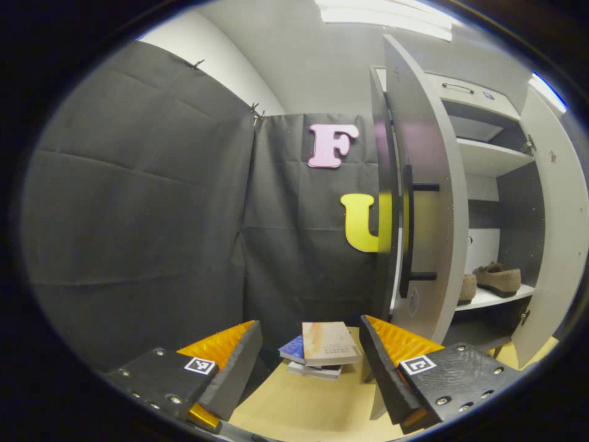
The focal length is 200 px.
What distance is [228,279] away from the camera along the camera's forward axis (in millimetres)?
908

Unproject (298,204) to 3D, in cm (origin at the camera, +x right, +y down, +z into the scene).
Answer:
(2.1, -10.0, 106.1)

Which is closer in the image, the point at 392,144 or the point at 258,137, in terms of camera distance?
the point at 392,144

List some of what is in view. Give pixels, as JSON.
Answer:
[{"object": "wooden floor", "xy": [305, 408]}]

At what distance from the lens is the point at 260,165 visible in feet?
3.681

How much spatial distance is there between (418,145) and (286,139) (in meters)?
1.050

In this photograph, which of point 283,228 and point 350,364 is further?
point 283,228

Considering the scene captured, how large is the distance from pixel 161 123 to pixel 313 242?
979mm

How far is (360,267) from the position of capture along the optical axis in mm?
952

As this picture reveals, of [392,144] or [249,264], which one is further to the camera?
[249,264]

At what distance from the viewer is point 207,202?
836 mm

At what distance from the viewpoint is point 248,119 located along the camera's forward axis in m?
1.129

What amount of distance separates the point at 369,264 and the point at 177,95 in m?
1.349

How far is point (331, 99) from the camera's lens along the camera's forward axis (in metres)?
2.467

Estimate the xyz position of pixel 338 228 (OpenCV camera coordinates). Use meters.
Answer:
(0.233, 0.042, 1.007)

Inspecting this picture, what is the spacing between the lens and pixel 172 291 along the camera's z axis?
2.007 feet

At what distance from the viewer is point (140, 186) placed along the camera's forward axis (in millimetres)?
523

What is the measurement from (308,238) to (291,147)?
637 mm
